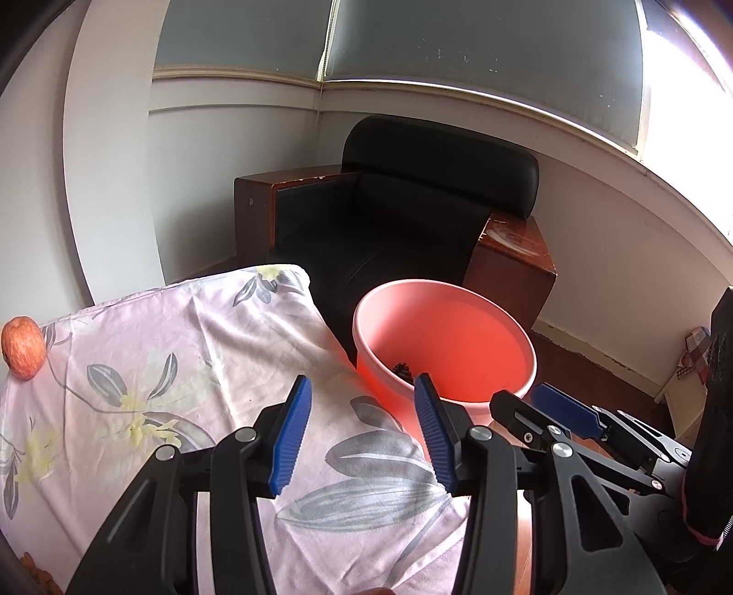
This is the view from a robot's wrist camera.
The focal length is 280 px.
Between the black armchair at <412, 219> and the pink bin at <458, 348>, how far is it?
roughly 70.2 cm
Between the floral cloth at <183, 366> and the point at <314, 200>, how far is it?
roughly 74.6 cm
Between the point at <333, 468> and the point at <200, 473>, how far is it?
roughly 16.2 cm
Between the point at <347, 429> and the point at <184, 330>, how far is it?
roughly 23.0 cm
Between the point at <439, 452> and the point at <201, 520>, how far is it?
roughly 19.3 cm
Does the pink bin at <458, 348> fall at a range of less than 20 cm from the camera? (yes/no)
no
